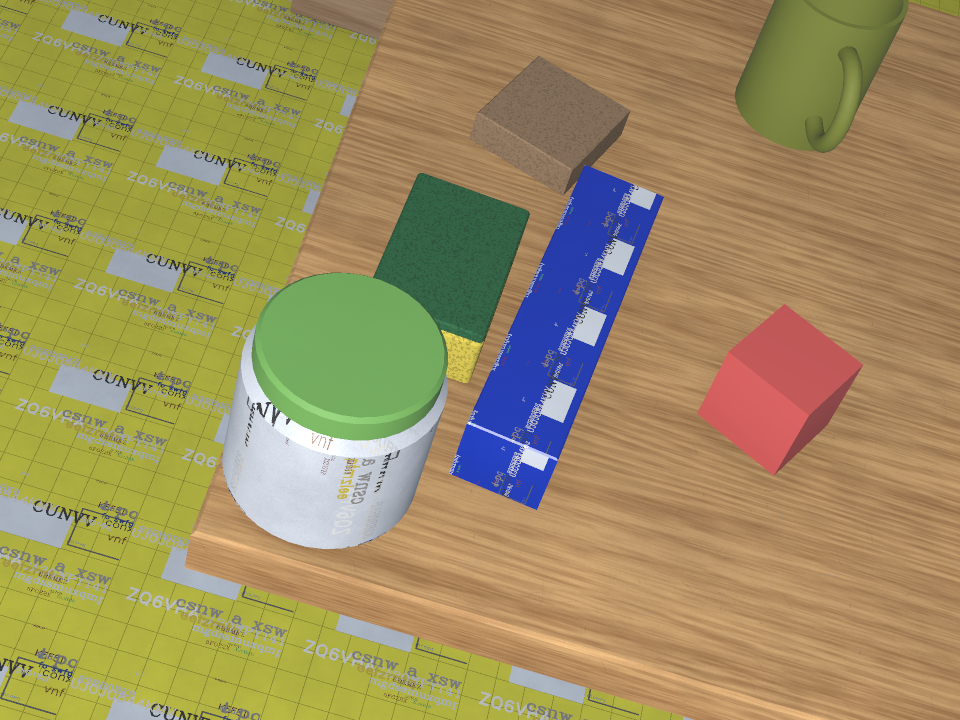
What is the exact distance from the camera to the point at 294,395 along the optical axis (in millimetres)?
749

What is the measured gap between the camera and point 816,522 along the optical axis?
891 mm

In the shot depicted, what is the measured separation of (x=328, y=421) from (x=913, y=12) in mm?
591

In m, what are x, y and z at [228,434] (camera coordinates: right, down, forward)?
(-0.110, 0.033, 0.811)

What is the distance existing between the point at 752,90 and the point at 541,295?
24.2 centimetres

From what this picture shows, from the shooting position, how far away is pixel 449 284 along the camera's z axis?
34.79 inches

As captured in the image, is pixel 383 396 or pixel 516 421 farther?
pixel 516 421

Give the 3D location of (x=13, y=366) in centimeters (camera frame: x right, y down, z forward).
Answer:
(-49.8, 0.7, 198.4)

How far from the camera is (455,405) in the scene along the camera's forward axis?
887mm

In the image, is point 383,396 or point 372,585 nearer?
point 383,396

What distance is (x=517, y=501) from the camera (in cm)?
85.7

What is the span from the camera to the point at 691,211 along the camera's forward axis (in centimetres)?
100.9

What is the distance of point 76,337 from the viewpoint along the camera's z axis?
2027mm

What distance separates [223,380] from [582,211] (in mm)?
1156

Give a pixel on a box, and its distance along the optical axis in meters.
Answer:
(556, 339), 0.873 meters

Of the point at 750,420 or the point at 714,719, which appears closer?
the point at 714,719

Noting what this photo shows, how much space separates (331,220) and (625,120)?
0.184m

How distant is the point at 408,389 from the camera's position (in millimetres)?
764
